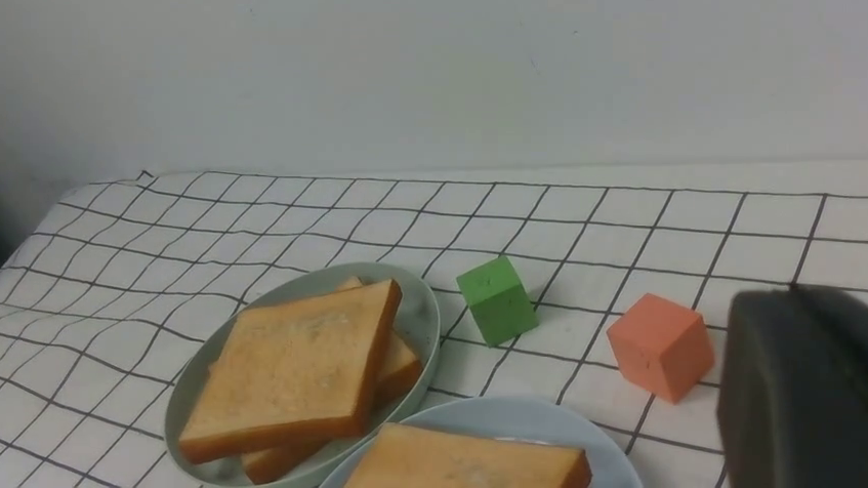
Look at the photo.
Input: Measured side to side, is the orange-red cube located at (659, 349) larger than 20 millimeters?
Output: yes
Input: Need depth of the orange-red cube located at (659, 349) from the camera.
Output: 0.470 meters
